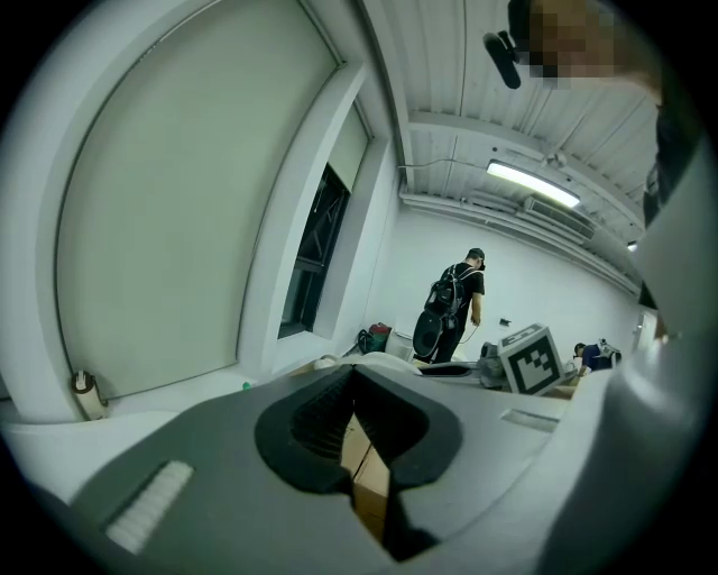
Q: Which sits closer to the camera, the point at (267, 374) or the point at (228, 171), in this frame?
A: point at (228, 171)
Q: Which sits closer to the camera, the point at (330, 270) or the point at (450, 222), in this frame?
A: point at (330, 270)
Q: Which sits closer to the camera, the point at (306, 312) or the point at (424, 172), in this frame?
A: point at (306, 312)
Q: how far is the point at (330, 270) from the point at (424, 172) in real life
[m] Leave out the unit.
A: 2.14
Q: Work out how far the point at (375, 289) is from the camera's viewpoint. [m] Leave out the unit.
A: 2.61
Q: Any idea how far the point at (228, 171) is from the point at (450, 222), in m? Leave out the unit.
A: 3.07
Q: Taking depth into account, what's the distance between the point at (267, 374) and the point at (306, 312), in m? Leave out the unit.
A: 0.87
